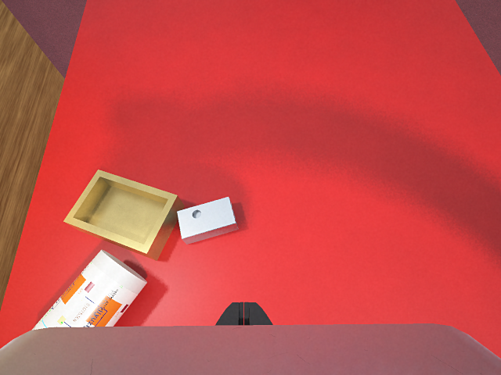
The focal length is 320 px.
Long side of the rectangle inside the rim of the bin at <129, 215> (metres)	0.11 m
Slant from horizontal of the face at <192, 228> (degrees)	0°
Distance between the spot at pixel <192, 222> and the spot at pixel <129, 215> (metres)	0.09 m
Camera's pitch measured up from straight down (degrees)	28°
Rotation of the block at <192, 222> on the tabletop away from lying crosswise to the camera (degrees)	15°
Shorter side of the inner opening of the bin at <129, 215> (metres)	0.06 m
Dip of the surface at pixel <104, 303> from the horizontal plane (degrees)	44°
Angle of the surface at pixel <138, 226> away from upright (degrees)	90°
